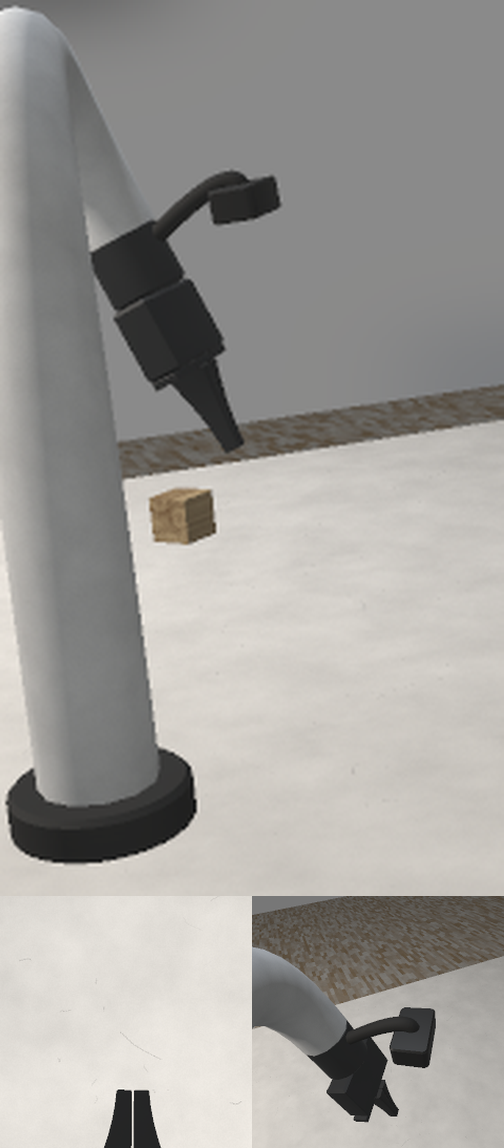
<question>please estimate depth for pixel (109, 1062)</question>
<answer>27.2cm</answer>
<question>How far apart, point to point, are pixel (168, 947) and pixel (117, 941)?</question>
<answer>3.1cm</answer>
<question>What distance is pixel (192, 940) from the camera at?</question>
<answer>26.5cm</answer>
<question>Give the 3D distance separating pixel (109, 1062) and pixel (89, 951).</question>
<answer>6.7cm</answer>
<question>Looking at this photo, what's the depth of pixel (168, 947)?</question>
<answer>26.6cm</answer>
